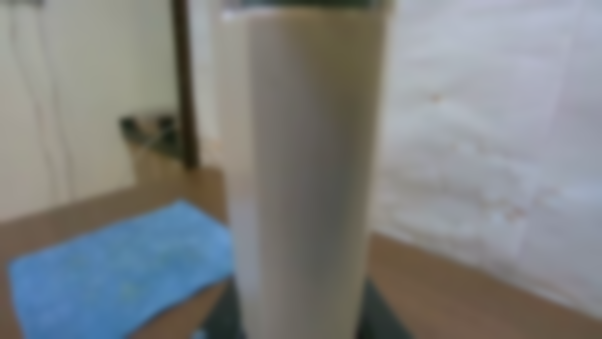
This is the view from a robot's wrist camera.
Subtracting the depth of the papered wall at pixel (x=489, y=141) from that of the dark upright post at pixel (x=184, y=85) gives 515 millimetres.
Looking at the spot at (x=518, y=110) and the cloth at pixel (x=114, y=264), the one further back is the cloth at pixel (x=114, y=264).
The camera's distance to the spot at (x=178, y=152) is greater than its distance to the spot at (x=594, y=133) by 808 millimetres.
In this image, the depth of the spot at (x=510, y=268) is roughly 437 millimetres.
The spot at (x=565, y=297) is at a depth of 400 millimetres.
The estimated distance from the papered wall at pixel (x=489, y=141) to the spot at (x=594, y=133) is 104 millimetres.
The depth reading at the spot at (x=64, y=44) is 1298 millimetres.
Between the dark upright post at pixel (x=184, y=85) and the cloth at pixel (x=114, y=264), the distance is 605 millimetres.
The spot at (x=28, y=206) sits 1331 millimetres from the camera.
